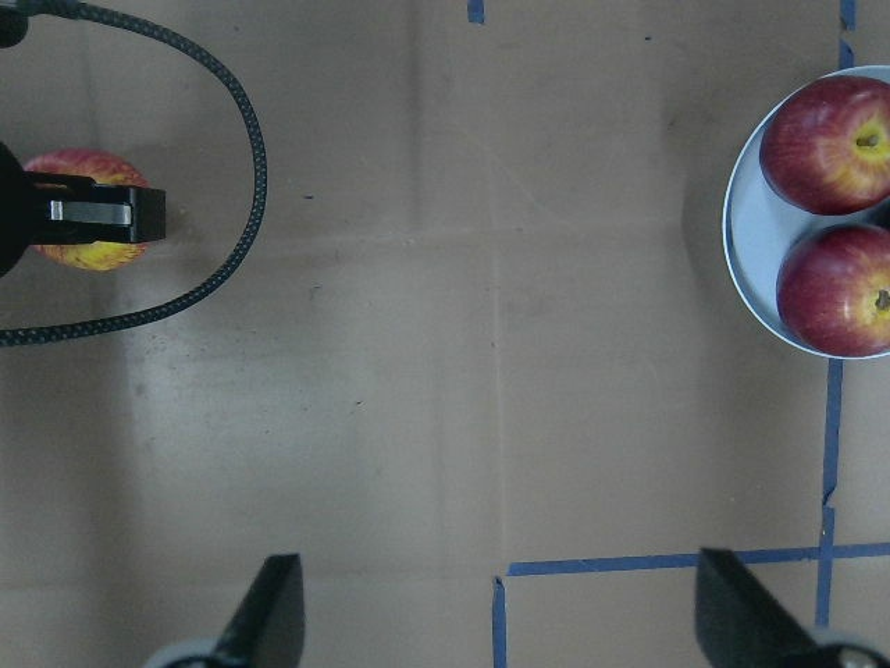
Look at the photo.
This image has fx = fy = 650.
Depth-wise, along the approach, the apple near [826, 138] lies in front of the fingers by 206 mm.
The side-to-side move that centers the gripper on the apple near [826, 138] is 191 mm right.
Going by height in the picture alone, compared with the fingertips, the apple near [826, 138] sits higher.
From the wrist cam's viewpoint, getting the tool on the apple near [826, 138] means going up.
